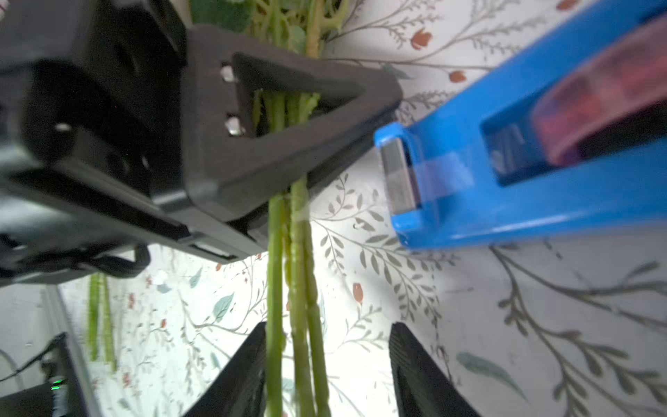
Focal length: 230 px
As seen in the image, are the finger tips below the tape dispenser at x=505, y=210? Yes
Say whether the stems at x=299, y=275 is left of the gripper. Yes
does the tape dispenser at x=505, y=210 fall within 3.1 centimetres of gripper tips No
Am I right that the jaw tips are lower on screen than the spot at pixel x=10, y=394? No
